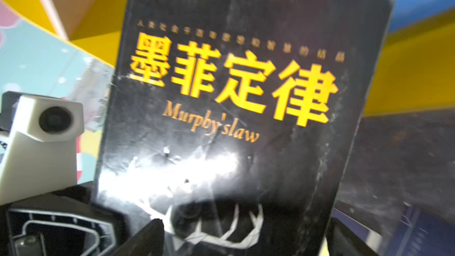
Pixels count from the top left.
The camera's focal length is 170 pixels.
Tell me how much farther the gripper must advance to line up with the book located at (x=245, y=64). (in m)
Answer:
0.034 m.
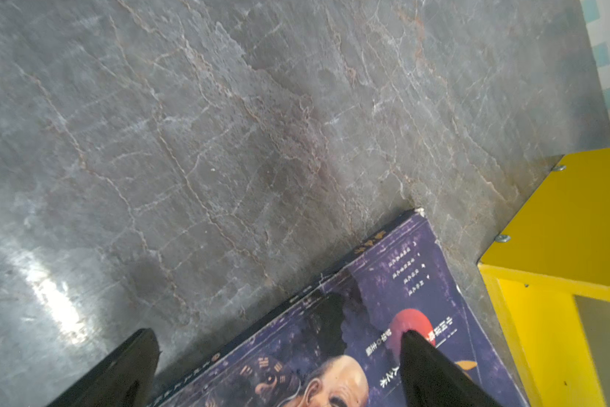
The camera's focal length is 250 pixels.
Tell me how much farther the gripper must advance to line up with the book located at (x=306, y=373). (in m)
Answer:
0.021 m.
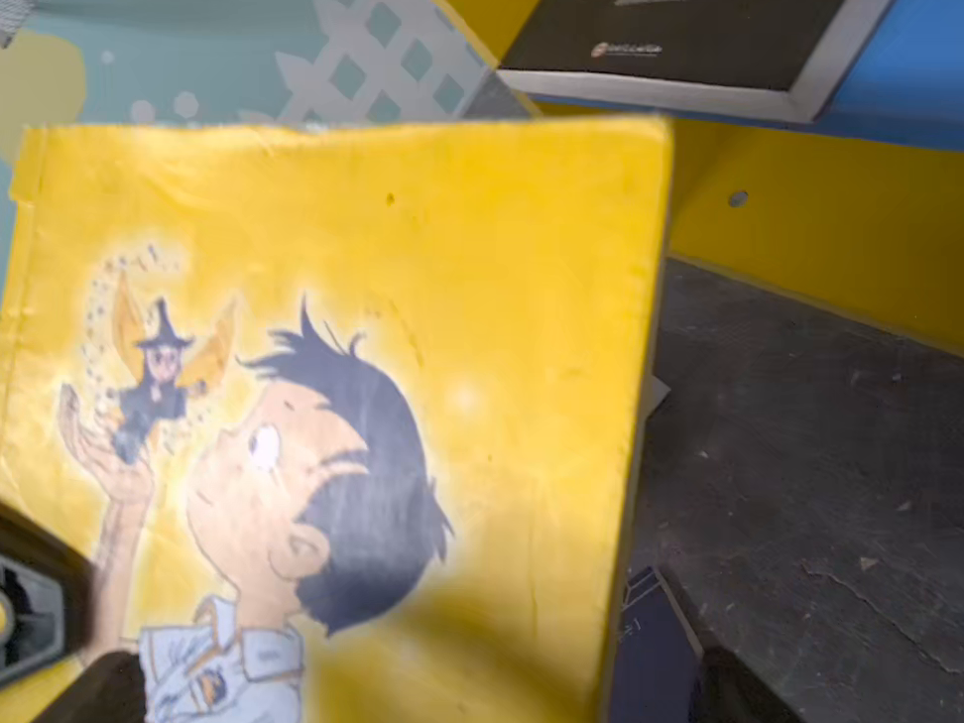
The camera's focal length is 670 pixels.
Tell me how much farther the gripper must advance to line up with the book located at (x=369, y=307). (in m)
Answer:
0.044 m.
